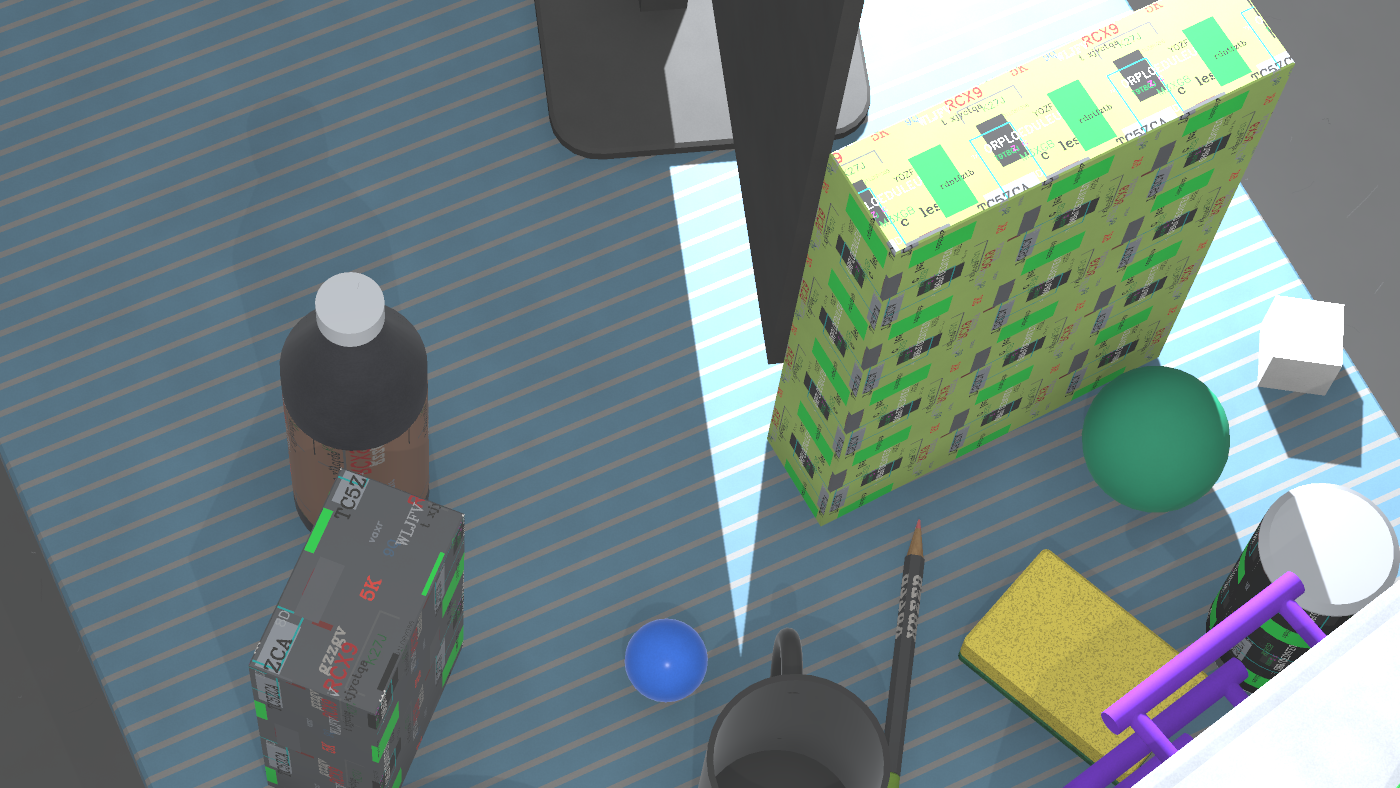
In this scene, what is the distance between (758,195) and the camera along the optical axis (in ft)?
4.951

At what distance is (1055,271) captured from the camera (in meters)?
1.446

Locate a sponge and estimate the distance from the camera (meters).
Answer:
(1067, 655), 1.545 meters

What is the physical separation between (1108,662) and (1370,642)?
1.040ft

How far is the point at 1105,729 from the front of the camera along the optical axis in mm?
1531

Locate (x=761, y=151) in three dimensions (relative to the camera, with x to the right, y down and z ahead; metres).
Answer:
(0.029, -0.113, 1.487)

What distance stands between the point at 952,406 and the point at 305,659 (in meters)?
0.352

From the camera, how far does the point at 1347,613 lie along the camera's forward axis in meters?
1.462

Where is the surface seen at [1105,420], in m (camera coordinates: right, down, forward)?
(0.198, 0.013, 1.562)

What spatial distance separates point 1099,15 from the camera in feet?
5.670

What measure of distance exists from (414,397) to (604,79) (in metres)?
0.298

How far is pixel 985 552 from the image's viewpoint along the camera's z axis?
159.1cm

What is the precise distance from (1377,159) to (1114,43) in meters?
1.267

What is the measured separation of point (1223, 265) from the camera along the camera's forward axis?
65.71 inches

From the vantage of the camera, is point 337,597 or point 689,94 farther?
point 689,94

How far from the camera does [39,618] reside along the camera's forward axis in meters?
2.341

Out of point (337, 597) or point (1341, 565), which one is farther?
point (1341, 565)

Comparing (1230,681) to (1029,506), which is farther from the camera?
(1029,506)
